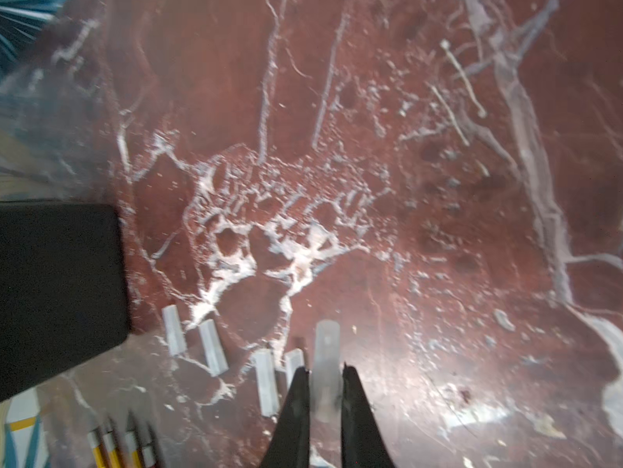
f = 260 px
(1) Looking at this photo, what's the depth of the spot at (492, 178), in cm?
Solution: 11.1 cm
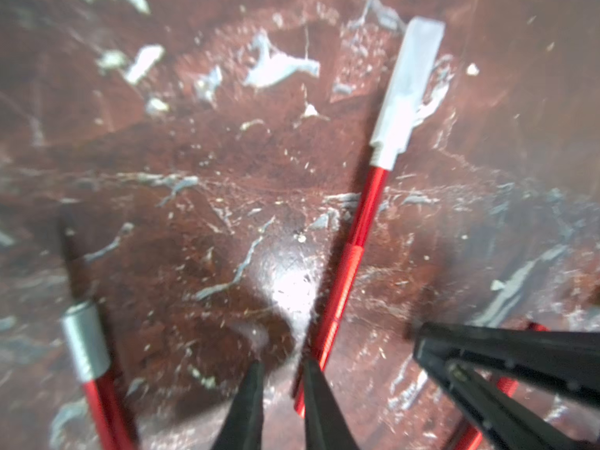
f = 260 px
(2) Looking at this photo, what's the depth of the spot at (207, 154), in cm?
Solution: 8.0 cm
